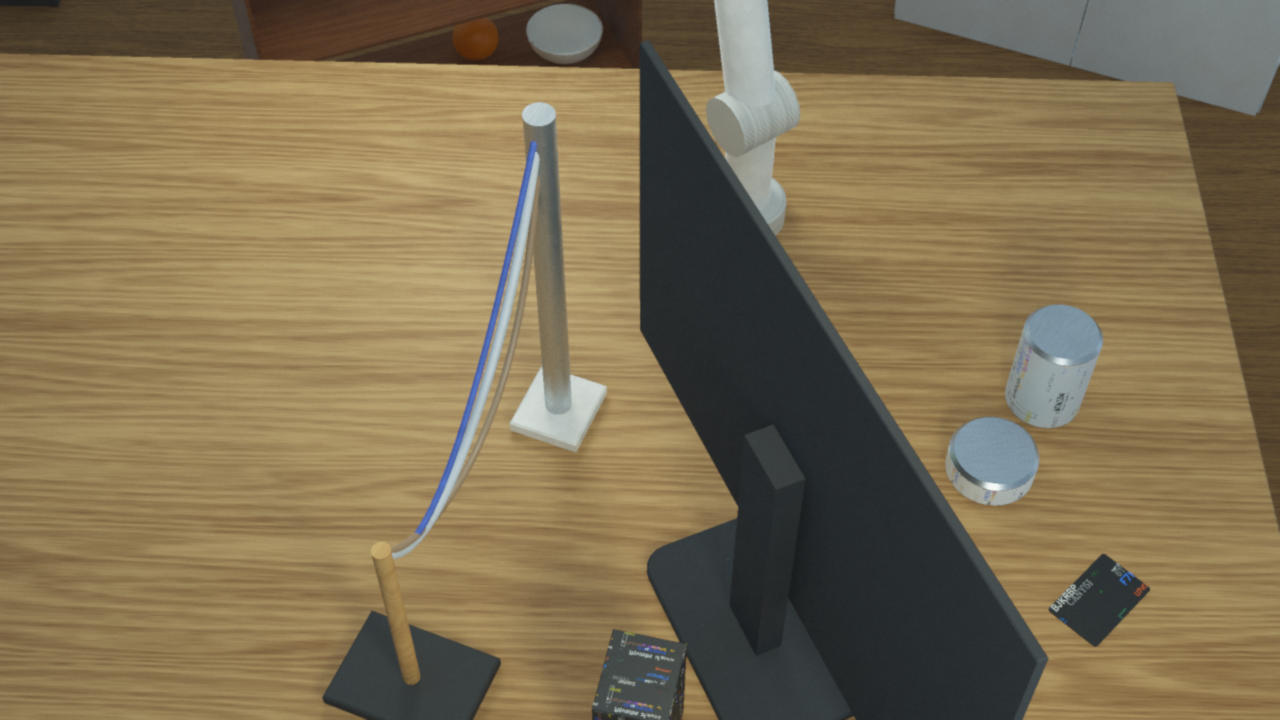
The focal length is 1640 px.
Along the camera's viewing axis, the card is 5ft out.
